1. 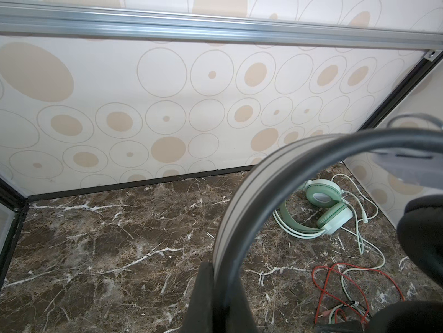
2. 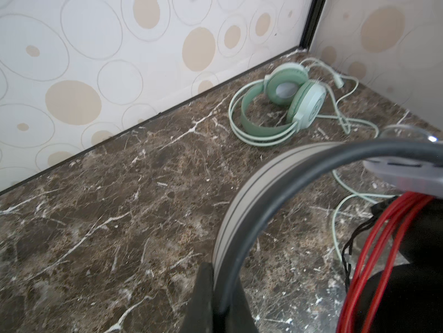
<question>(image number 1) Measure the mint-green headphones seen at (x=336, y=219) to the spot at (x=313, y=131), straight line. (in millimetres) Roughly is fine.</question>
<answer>313 mm</answer>
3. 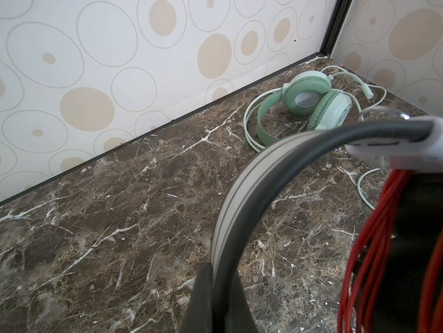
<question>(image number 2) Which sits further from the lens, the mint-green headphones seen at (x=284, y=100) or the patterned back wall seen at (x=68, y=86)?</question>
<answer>the mint-green headphones</answer>
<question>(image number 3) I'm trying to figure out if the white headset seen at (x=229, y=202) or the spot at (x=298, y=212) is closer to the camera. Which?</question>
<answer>the white headset seen at (x=229, y=202)</answer>
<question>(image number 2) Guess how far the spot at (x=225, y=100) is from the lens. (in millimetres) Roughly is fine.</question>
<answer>546 mm</answer>
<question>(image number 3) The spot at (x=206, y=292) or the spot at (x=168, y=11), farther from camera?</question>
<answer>the spot at (x=168, y=11)</answer>
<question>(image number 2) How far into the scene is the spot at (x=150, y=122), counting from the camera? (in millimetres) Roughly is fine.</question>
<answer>512 mm</answer>
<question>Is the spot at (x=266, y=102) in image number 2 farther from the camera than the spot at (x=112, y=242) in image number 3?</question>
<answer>yes</answer>
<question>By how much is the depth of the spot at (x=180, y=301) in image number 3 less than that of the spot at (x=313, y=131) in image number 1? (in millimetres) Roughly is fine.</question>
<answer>405 mm</answer>
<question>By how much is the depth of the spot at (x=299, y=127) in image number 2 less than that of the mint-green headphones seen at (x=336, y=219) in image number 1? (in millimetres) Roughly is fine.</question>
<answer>89 mm</answer>
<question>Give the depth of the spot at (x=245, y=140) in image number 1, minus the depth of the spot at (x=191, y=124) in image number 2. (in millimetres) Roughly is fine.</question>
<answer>134 mm</answer>
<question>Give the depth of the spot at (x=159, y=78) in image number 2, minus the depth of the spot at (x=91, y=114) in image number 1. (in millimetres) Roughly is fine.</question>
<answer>81 mm</answer>
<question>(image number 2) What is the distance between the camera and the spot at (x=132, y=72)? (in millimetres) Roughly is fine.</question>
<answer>449 mm</answer>
